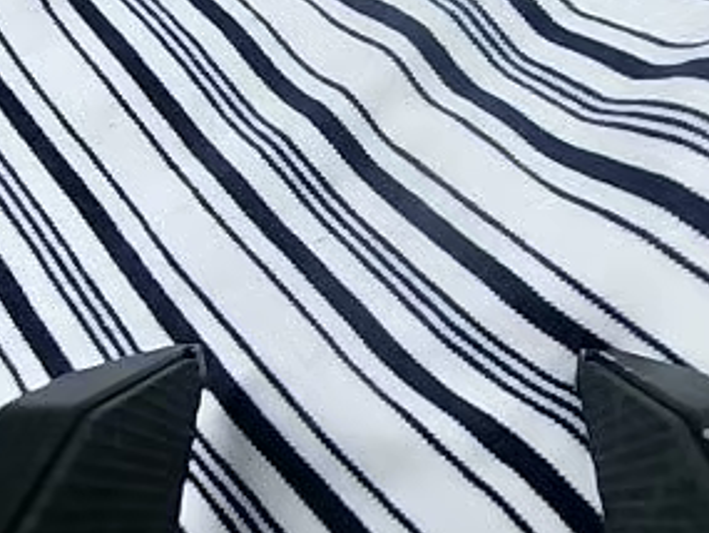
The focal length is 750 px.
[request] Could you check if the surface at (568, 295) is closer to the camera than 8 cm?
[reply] no
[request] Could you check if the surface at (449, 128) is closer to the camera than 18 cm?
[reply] yes
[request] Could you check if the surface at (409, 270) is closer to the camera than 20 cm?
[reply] yes
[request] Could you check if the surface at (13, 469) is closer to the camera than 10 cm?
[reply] yes
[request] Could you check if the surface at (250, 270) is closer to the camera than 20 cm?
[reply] yes
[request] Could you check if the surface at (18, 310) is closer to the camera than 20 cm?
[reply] yes
